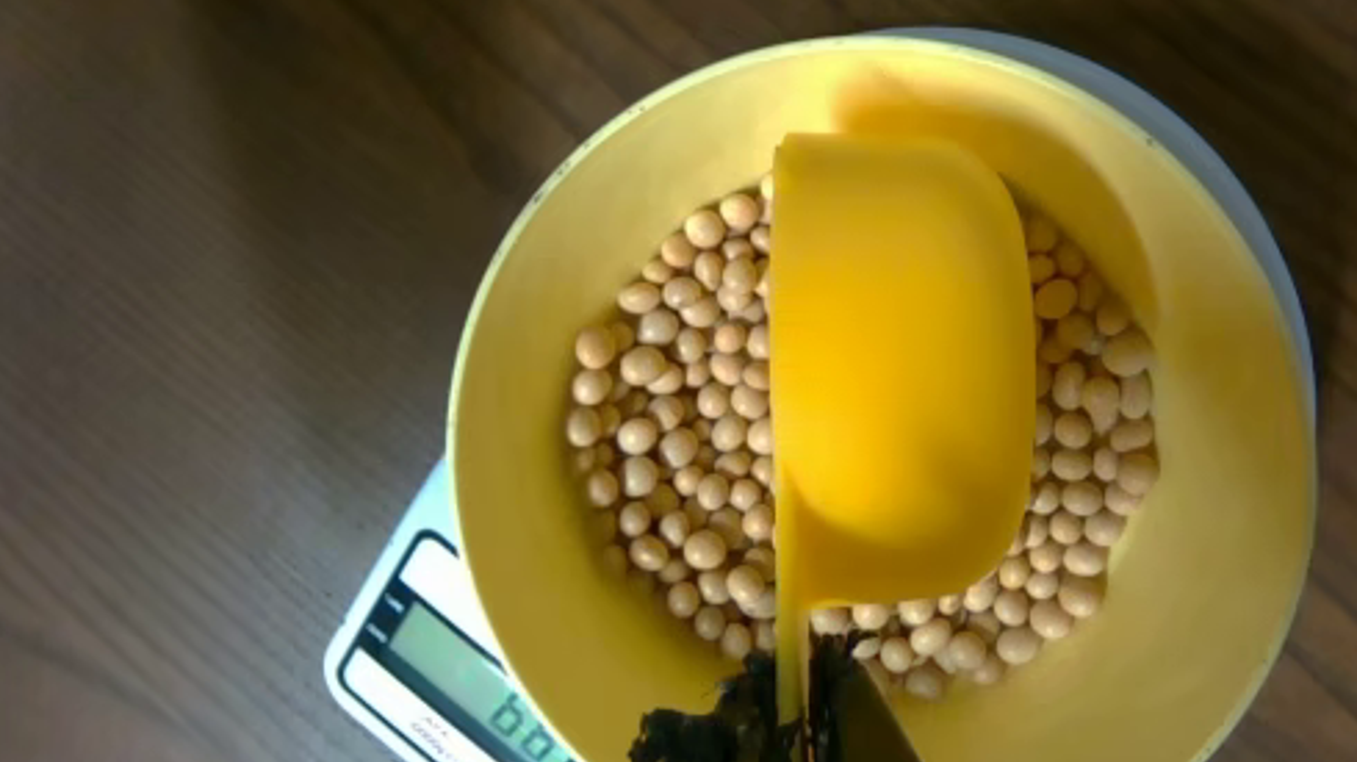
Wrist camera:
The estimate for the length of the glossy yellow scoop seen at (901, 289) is 2.2 inches.
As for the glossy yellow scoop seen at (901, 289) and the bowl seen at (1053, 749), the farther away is the bowl.
